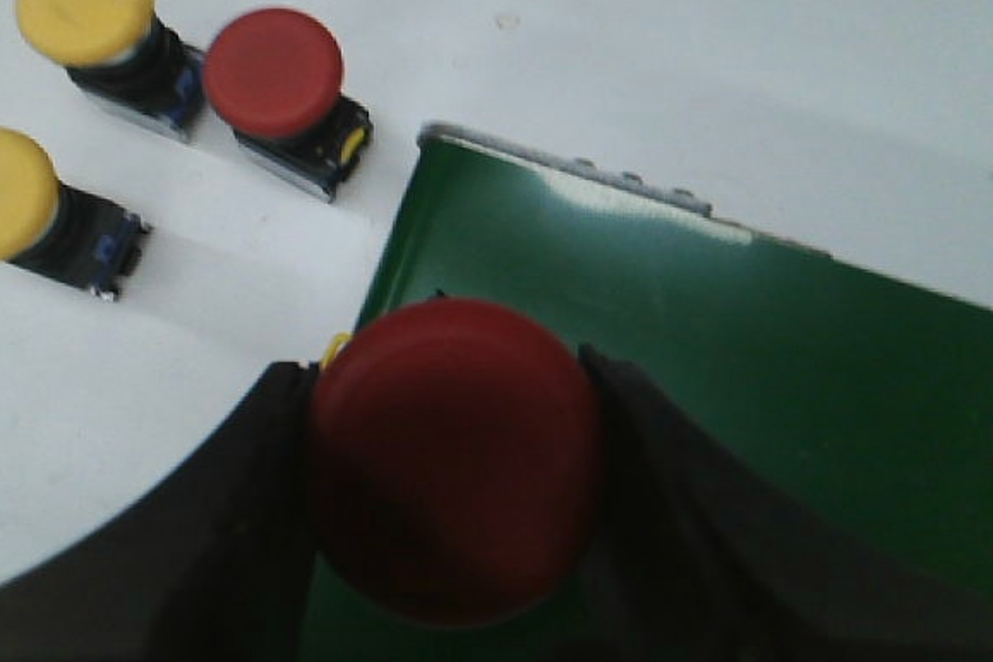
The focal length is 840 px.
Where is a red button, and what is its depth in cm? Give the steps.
Position in the image: (275, 66)
Edge pixels: (204, 74), (342, 74)
Span in the image = 342 - 204 = 138 px
Real span ~ 3.7 cm
Distance from the camera = focal length * real span / span in the image = 840 * 3.7 / 138 = 22.5 cm
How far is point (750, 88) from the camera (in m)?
0.31
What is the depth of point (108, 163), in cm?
30.2
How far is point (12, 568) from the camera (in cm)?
27.0
